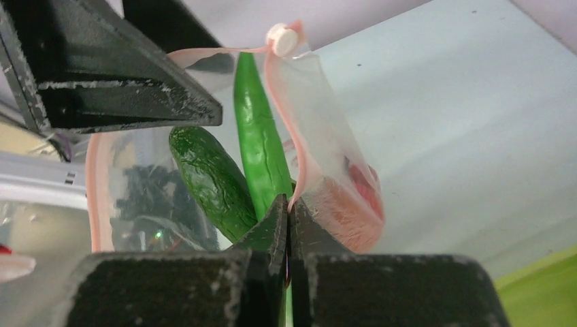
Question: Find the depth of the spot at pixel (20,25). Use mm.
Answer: 116

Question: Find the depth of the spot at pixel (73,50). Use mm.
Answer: 129

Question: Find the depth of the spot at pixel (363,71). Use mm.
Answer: 597

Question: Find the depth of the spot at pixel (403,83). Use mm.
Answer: 562

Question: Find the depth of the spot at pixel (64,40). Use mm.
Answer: 126

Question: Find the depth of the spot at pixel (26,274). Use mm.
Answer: 567

